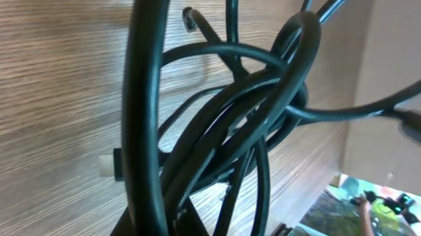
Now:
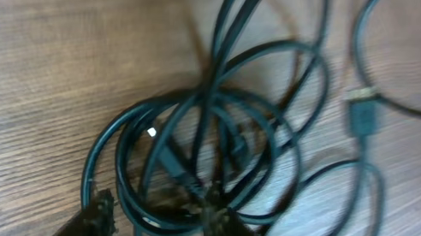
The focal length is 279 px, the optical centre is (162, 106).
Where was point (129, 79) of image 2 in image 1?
[74, 15]
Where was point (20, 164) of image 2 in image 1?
out of view
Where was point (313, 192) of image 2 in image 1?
hidden
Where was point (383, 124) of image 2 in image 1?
hidden
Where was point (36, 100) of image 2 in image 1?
out of view
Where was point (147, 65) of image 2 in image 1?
[89, 4]
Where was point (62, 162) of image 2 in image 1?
[10, 85]
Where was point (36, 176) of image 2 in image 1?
out of view
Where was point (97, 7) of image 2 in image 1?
out of view
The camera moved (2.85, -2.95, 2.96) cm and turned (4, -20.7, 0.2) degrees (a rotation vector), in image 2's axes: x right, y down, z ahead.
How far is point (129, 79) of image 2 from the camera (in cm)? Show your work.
Same point in image 1: (74, 15)
Lens distortion: small
Corrected for the turn = (74, 15) rotated by (-4, 20.7, -0.2) degrees = (178, 40)
Disparity in x = 178 - 129 = 49 px
Pixels from centre = 178 - 162 = 16 px
Depth = (focal length × move right - pixels from centre × move ahead) / disparity = (279 × 2.85 - 16 × 2.96) / 49 = (795.15 - 47.36) / 49 = 747.79 / 49 = 15.3 cm
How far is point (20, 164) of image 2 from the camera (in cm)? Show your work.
Same point in image 1: out of view, so can't triangulate
Depth by eye ≈ 14.0 cm
